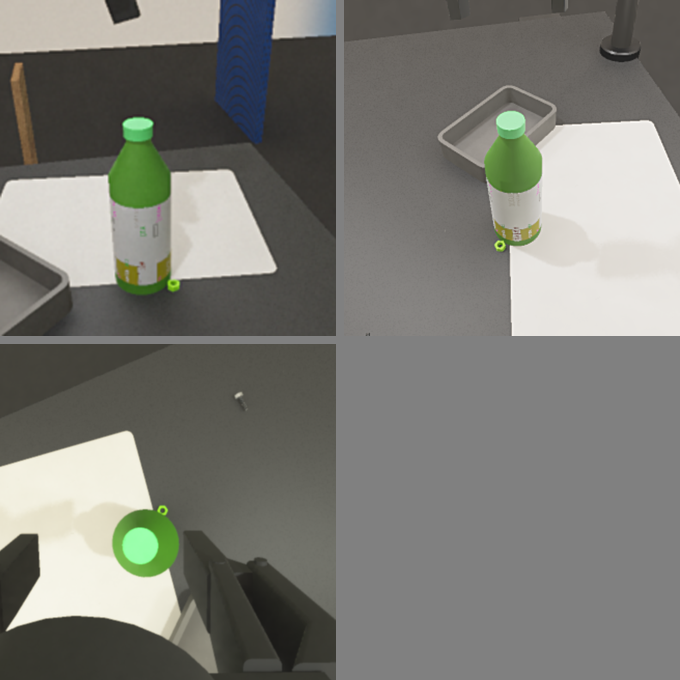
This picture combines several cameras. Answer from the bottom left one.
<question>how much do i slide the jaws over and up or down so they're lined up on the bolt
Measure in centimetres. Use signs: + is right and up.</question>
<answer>(17.6, 10.9)</answer>
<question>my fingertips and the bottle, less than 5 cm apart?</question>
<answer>No</answer>
